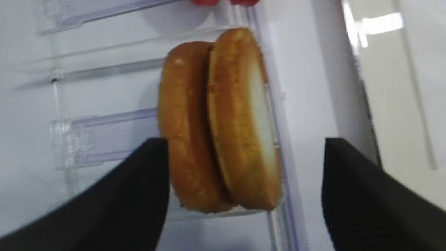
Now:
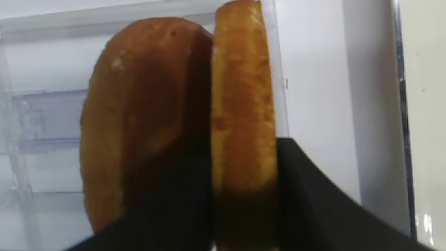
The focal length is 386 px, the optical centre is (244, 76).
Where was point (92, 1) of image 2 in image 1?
[136, 46]
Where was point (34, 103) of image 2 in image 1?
[87, 126]
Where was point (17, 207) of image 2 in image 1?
hidden
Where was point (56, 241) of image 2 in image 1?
hidden
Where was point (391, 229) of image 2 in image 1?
on the gripper
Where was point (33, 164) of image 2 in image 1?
[84, 176]
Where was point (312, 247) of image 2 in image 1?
on the gripper
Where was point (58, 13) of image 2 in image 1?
[110, 55]
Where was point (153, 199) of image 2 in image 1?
on the gripper
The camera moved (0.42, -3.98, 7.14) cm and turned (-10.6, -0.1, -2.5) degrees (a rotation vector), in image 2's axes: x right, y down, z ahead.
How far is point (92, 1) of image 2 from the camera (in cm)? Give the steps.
Match in image 1: (136, 46)
Lens distortion: small
Without the rotation = (136, 46) rotated by (10.6, 0.1, 2.5) degrees = (136, -33)
Disparity in x = 136 − 92 = 44 px
Pixels from centre = 136 − 244 = -108 px
Depth = (focal length × move right − pixels from centre × move ahead) ÷ disparity = (386 × 0.42 − (-108) × 7.14) ÷ 44 = (162.12 − (-771.12)) ÷ 44 = 933.24 ÷ 44 = 21.2 cm
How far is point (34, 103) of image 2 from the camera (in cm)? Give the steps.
Match in image 1: (87, 126)
Lens distortion: small
Without the rotation = (87, 126) rotated by (10.6, 0.1, 2.5) degrees = (88, 47)
Disparity in y = 47 − 103 = -56 px
Pixels from centre = 47 − 76 = -29 px
Depth = (focal length × move down − pixels from centre × move ahead) ÷ disparity = (386 × (-3.98) − (-29) × 7.14) ÷ (-56) = (-1536.28 − (-207.06)) ÷ (-56) = -1329.22 ÷ (-56) = 23.7 cm
